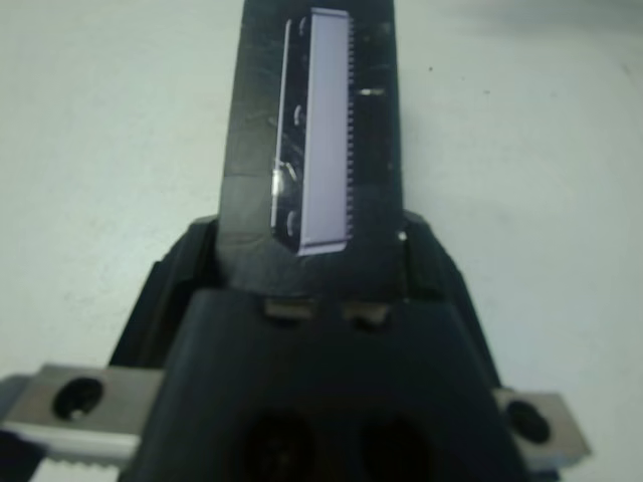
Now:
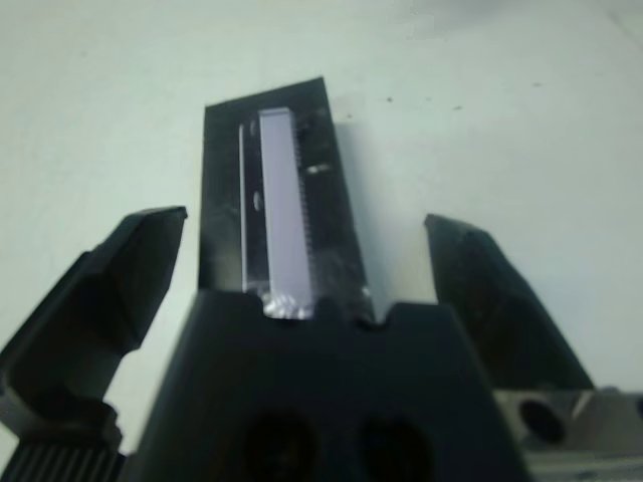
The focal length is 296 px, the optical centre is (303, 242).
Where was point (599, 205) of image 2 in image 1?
[581, 191]
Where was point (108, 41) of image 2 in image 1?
out of view
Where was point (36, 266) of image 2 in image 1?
[32, 107]
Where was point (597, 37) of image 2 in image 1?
[607, 73]
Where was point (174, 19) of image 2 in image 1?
out of view
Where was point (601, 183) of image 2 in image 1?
[586, 176]
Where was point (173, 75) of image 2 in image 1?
out of view
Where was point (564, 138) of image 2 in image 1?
[564, 135]
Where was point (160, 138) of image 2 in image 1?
[198, 31]
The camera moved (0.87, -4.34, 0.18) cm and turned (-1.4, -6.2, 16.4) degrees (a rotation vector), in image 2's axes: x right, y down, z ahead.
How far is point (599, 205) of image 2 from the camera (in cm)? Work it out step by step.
In image 1: (581, 191)
Lens distortion: small
Without the rotation = (581, 191) rotated by (1.4, 6.2, -16.4) degrees = (619, 86)
Parallax in y = 86 - 205 = -119 px
Pixels from centre = 86 - 242 = -156 px
Depth = (focal length · move down - pixels from centre · move ahead) / parallax = (296 · (-4.34) - (-156) · 0.18) / (-119) = (-1284.64 - (-28.08)) / (-119) = -1256.56 / (-119) = 10.6 cm
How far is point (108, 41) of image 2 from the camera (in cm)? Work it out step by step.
In image 1: out of view, so can't triangulate
Depth by eye ≈ 21.3 cm
